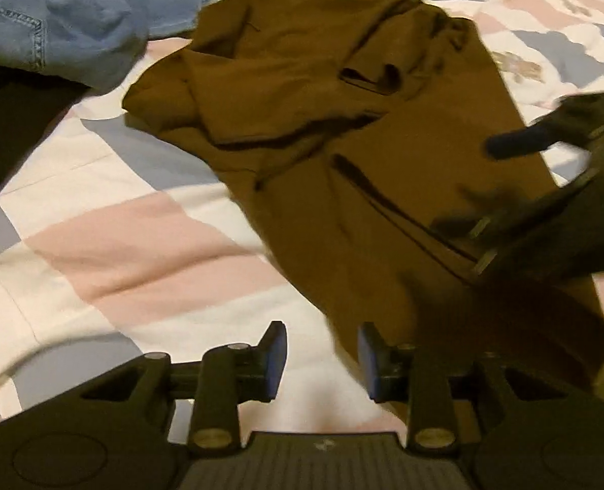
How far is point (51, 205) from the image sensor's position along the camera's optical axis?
0.283 metres

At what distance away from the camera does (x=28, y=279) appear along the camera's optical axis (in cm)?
26.0

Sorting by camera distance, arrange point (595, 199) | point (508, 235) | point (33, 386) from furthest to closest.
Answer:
1. point (33, 386)
2. point (508, 235)
3. point (595, 199)

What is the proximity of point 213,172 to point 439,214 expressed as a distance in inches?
7.24

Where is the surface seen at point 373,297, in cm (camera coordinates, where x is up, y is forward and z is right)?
(-3.6, 25.8, 4.9)

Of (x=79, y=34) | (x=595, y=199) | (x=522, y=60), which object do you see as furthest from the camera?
(x=522, y=60)

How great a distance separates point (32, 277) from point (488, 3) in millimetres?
671

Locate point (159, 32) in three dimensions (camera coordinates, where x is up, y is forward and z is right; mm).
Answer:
(254, 385, -176)

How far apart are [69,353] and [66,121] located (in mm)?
230

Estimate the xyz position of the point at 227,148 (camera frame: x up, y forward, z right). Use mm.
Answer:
(80, 306, -63)

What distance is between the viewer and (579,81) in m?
0.384

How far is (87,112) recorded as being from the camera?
332mm

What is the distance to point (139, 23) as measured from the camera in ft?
1.234

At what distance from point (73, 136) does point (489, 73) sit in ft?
1.456

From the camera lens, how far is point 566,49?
0.412 m

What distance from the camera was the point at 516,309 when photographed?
24.6 centimetres

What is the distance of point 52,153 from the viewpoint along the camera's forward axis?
0.305 m

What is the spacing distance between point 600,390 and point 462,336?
0.469 feet

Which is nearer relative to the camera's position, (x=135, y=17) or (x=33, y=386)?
(x=33, y=386)

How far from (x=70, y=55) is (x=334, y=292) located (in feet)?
1.138

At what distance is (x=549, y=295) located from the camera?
0.248 metres

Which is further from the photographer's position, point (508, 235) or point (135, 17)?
point (135, 17)

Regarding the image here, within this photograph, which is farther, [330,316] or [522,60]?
[522,60]
